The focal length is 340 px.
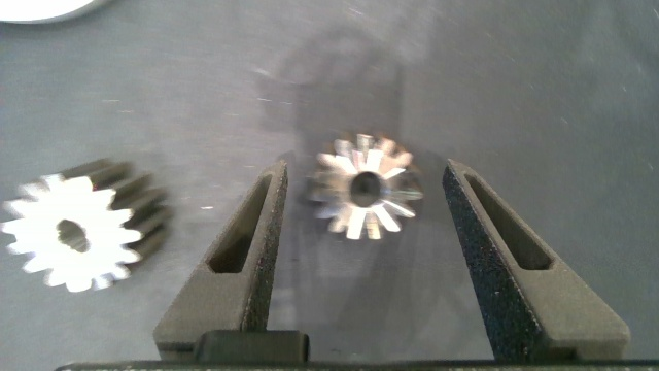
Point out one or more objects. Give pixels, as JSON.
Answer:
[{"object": "smaller gear", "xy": [367, 190]}]

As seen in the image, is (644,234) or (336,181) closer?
(336,181)

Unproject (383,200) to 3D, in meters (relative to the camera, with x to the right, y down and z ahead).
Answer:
(0.019, 0.006, 0.131)

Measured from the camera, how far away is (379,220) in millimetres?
136

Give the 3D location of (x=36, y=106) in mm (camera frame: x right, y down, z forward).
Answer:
(-131, -35, 146)

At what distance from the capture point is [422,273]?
16.6 centimetres

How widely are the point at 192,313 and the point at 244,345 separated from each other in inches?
0.60

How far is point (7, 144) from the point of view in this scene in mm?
151

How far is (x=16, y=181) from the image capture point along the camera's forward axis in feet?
0.511

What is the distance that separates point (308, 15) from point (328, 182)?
67mm

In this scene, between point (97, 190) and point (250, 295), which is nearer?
point (250, 295)

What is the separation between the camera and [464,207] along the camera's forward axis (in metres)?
0.102

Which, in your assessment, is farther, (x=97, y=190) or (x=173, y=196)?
(x=173, y=196)

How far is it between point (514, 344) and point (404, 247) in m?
0.088

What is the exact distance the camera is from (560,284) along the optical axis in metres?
0.072

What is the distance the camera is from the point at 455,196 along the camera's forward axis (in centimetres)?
10.9

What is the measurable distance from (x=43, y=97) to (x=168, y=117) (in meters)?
0.055

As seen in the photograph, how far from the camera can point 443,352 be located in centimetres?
17.9
